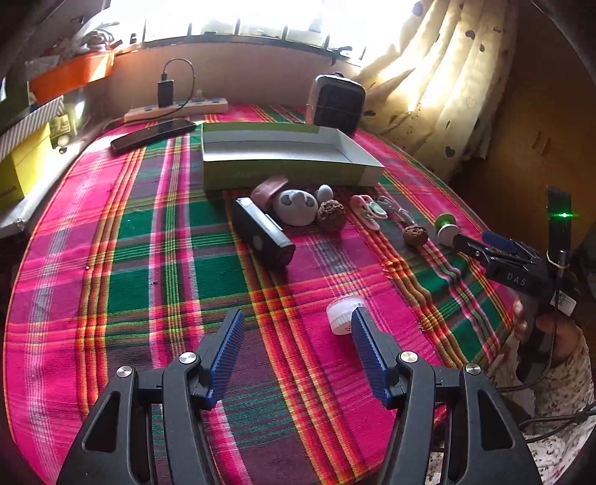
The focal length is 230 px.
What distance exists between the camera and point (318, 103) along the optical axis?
0.385 m

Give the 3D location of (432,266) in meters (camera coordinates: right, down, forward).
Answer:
(0.152, 0.015, 0.227)

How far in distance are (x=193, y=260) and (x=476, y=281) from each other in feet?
1.056

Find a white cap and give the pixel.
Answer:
(342, 314)

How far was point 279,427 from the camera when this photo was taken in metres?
0.104

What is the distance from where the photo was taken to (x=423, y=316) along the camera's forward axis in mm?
177

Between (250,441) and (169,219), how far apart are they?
19.6 centimetres

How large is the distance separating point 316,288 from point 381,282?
2.53 inches

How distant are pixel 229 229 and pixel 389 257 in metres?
0.160

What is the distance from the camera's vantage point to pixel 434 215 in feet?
1.026

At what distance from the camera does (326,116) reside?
0.405 m

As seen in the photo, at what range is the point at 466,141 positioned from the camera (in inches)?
27.90

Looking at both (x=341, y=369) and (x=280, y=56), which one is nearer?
(x=341, y=369)

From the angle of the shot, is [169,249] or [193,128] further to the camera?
[193,128]

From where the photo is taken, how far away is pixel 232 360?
90 mm

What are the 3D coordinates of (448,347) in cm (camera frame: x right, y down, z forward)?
(13.2, 8.3, 15.8)

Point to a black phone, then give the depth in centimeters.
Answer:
[152, 135], 29.2 centimeters

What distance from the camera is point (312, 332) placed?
0.497ft

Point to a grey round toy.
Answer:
(296, 207)

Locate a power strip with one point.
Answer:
[176, 109]

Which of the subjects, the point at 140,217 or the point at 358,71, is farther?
the point at 358,71
